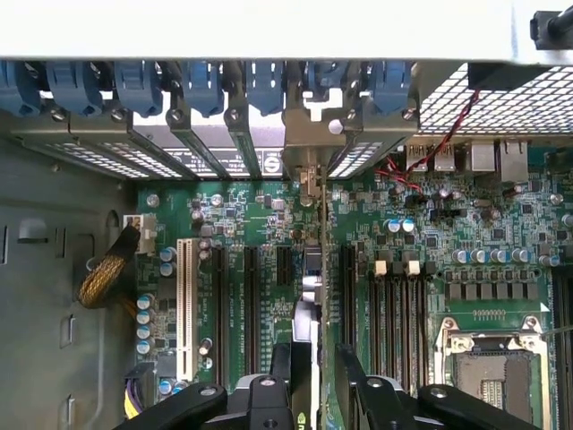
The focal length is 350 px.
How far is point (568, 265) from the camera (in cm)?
23.2
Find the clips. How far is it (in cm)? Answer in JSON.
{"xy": [200, 85], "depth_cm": 10.9}
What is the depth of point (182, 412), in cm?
8.1
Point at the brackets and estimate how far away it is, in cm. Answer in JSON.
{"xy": [98, 160], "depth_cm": 16.7}
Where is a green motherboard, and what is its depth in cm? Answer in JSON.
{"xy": [243, 214], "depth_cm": 23.2}
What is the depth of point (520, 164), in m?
0.207
